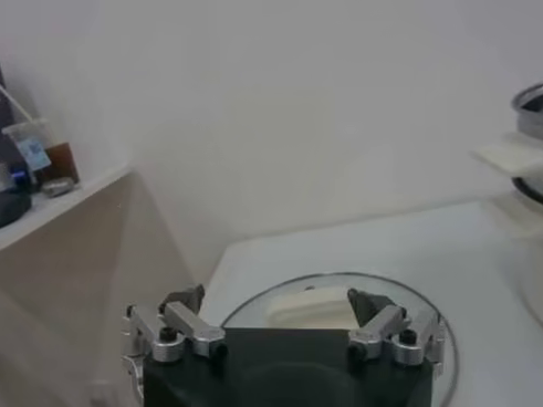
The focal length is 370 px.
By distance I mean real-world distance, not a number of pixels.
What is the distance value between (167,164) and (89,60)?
0.791 ft

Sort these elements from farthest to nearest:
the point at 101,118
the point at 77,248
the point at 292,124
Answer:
the point at 77,248
the point at 101,118
the point at 292,124

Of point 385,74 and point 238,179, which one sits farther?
point 238,179

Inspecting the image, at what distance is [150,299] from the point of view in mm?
854

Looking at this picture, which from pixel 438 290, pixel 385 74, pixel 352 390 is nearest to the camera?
pixel 352 390

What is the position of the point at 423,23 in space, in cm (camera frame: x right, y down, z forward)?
(23.7, -28.1, 57.2)

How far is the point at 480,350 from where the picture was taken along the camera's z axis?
14.06 inches

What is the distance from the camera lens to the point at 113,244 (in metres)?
0.817

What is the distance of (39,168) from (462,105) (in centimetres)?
73.0

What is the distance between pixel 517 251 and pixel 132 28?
2.309ft

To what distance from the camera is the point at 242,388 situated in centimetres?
12.8

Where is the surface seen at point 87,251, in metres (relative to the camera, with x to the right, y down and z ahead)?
(-0.429, 0.112, 0.836)

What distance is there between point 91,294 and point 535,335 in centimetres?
88.2

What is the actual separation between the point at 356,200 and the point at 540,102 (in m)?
0.346

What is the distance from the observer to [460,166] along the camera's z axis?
63.4 centimetres

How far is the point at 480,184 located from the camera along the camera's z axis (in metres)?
0.638

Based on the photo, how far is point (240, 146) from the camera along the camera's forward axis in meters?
0.686

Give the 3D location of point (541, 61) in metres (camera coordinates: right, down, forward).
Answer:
(0.416, -0.219, 0.566)

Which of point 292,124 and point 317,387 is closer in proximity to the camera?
point 317,387

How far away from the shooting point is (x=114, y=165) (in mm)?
745

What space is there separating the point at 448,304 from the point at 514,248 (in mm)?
147

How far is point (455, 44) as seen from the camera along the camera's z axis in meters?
0.575

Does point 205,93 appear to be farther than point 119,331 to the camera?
No
